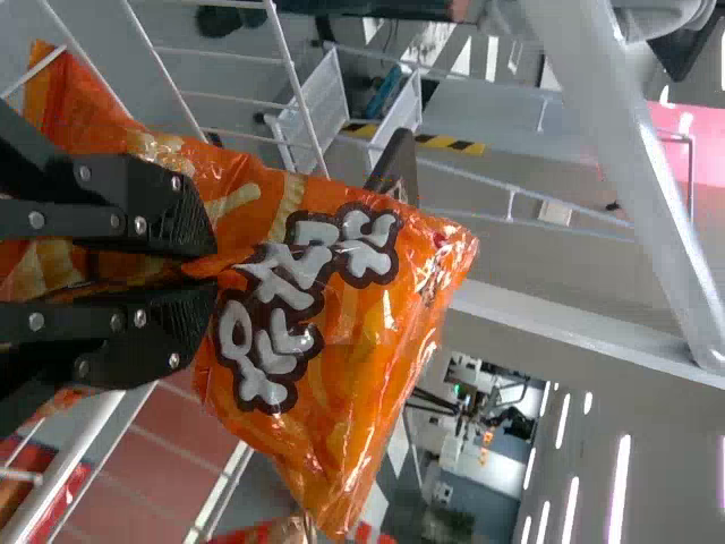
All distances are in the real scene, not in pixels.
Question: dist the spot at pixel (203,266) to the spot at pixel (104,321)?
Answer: 43 millimetres

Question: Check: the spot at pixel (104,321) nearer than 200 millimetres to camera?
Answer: Yes

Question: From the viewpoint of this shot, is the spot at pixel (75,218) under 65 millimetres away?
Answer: No

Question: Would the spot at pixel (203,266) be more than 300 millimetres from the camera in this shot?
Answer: No

